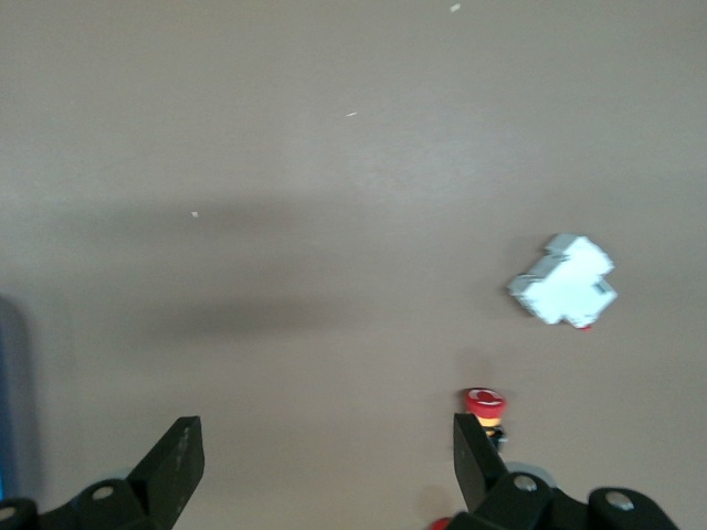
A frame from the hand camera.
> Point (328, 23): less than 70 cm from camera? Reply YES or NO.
YES.
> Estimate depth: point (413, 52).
37 cm.
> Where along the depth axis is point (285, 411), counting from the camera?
42 cm.
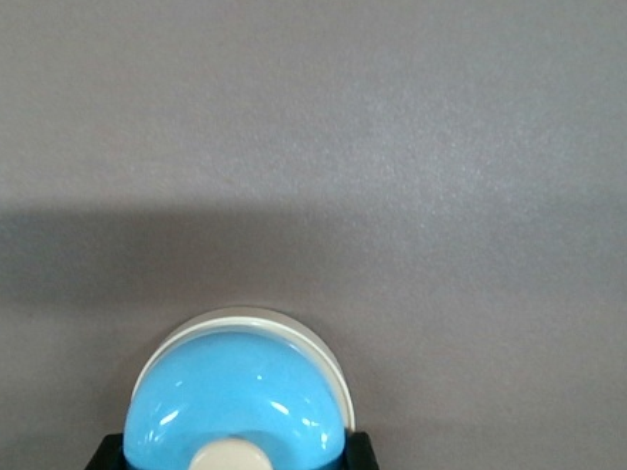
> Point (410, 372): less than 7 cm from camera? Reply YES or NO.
NO.
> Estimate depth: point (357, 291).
16 cm.
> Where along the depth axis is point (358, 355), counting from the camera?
16 cm.
